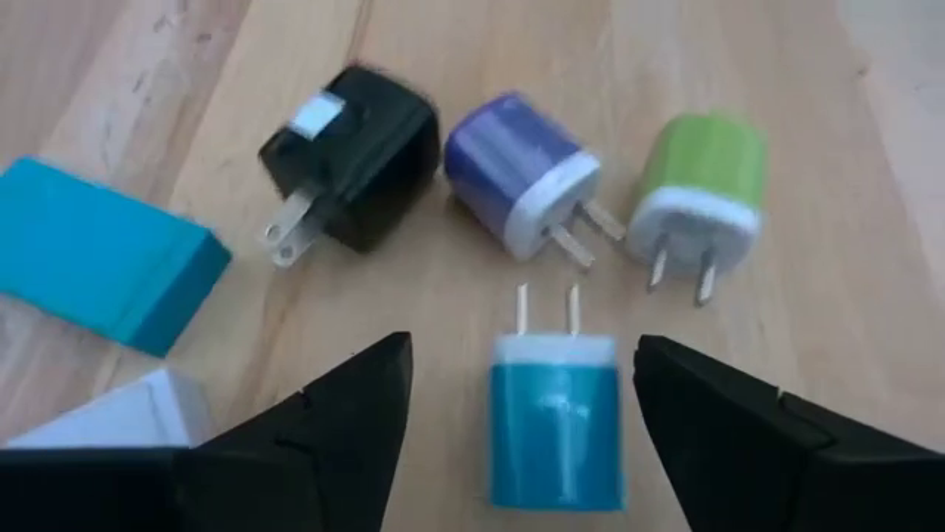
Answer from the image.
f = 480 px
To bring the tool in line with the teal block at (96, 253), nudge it left.
